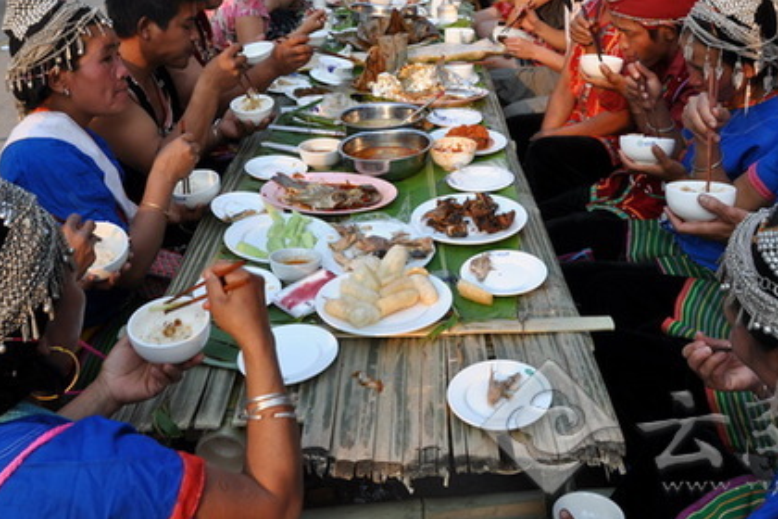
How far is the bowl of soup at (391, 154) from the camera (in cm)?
311.7
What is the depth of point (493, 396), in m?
1.790
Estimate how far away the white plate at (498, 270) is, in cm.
226.4
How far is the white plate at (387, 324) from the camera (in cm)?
205.1
